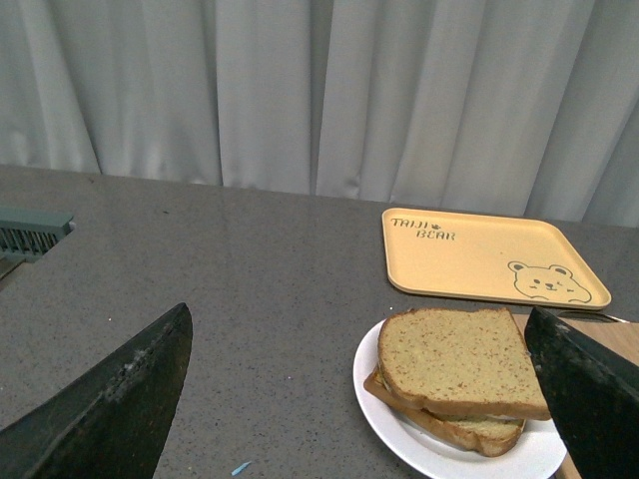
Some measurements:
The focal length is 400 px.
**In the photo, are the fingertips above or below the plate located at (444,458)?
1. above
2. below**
1

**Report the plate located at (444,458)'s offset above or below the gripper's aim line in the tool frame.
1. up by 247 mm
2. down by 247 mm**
2

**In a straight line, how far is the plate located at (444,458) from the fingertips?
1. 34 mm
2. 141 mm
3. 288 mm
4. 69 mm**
3

